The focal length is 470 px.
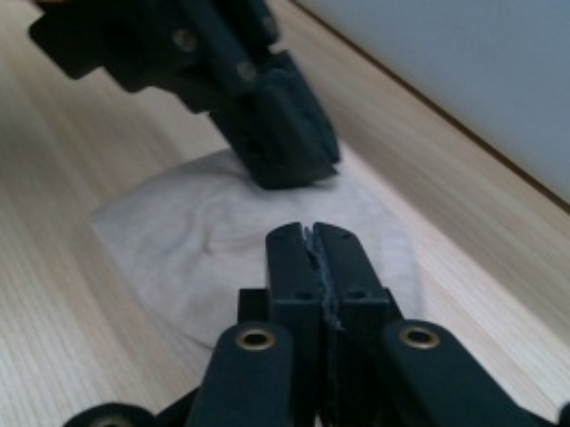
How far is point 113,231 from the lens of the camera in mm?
157

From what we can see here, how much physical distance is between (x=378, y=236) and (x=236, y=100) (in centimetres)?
6.0

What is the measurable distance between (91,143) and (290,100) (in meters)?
0.09

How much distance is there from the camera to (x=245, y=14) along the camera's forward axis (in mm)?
142

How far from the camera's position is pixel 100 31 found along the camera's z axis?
0.11 meters

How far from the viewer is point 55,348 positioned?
138 millimetres

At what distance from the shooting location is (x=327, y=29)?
9.30 inches

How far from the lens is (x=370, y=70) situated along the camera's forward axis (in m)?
0.22

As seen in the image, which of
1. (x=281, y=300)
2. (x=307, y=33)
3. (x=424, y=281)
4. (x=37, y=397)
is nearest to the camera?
(x=281, y=300)

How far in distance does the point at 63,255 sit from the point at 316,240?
10.6 centimetres

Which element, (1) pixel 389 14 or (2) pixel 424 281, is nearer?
(2) pixel 424 281

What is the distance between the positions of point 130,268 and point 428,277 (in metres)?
0.10

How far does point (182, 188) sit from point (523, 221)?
0.409ft

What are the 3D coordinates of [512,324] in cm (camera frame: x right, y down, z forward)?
(7.3, 3.6, 15.2)

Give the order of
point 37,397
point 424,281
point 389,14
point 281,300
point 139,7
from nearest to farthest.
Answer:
1. point 281,300
2. point 139,7
3. point 37,397
4. point 424,281
5. point 389,14

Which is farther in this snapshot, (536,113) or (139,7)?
(536,113)

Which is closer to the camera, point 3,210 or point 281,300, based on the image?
point 281,300

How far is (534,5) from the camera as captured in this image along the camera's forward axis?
0.15 m

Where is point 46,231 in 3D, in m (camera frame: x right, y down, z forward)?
(-0.084, 0.006, 0.161)

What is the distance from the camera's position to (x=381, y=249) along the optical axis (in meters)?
0.14

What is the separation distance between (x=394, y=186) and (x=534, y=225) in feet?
0.17

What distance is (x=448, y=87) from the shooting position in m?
0.19

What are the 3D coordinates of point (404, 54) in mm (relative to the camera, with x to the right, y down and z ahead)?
(50, -67, 202)
